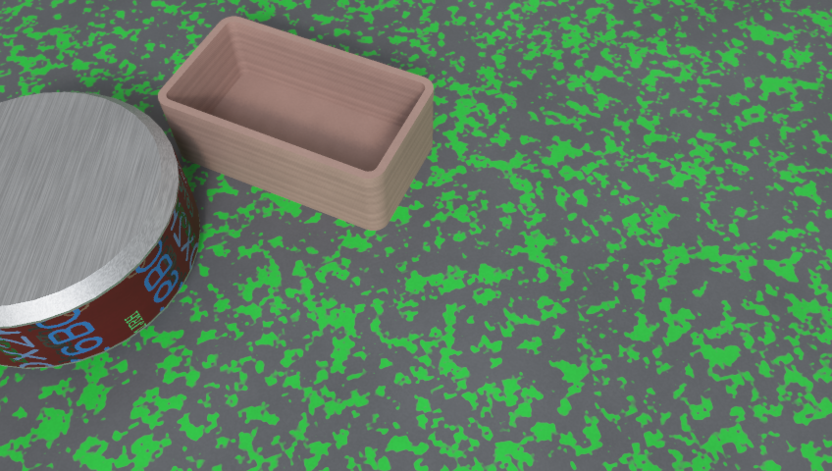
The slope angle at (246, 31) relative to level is 90°.
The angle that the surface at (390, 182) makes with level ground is 90°.
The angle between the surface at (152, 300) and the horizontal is 90°.
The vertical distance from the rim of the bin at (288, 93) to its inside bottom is 1 inch.
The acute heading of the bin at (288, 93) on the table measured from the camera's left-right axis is 25°.
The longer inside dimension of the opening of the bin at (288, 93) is 3 inches.
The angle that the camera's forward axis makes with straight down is 33°.
